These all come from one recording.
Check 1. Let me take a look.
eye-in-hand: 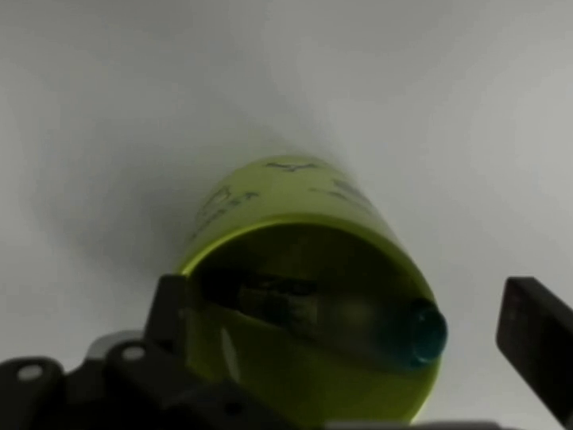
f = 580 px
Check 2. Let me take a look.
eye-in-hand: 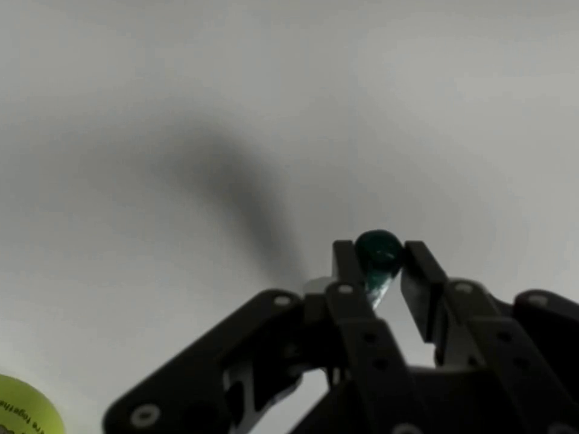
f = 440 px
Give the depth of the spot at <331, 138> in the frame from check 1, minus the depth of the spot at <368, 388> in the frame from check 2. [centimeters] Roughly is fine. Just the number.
17
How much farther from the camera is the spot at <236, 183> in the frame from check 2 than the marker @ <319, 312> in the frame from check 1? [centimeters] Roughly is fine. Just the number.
4
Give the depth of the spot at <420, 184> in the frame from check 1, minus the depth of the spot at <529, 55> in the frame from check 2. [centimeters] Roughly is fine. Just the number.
4
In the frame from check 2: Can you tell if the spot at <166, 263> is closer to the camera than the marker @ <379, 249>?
Nope.
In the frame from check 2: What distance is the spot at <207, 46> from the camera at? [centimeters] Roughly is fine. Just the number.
20
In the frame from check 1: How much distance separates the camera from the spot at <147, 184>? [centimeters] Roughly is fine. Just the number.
25
